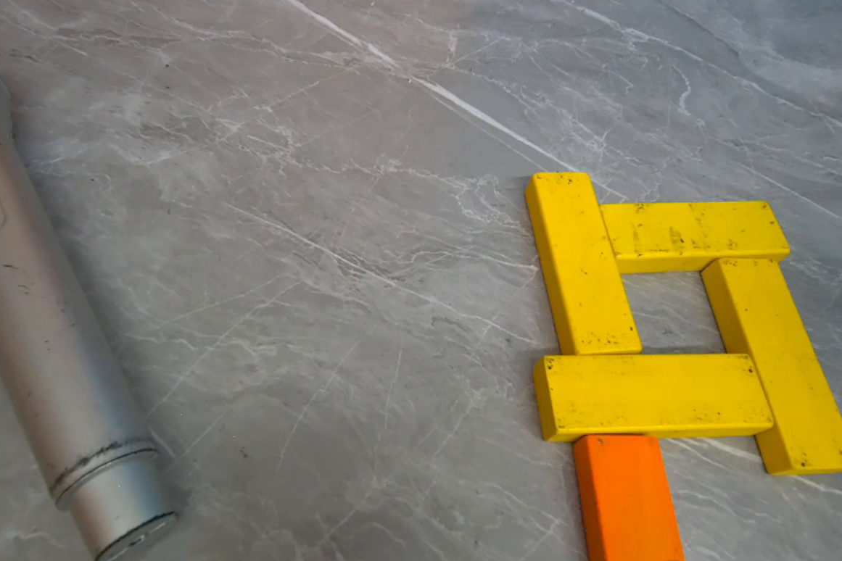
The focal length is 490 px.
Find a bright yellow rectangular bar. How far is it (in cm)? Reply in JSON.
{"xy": [661, 395], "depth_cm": 19.5}
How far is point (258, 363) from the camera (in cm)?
19.9
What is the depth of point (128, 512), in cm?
14.7
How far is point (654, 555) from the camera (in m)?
0.169
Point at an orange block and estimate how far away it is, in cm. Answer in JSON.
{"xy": [626, 498], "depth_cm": 17.7}
